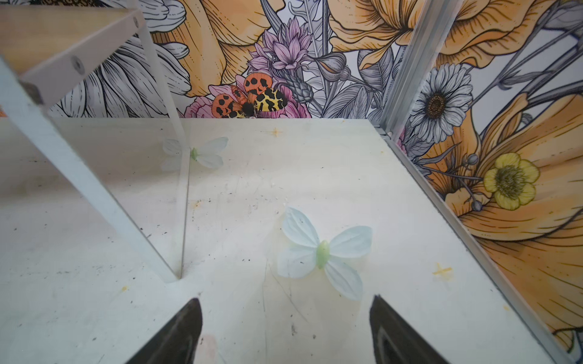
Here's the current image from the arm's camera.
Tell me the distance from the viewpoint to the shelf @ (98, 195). 11 centimetres
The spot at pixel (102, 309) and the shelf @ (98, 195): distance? 12 centimetres
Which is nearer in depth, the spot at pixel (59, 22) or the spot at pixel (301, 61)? The spot at pixel (59, 22)
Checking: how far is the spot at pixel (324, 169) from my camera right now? 31 centimetres
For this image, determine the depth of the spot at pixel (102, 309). 17 centimetres
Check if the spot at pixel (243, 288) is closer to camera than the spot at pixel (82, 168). No
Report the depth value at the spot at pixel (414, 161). 41 centimetres
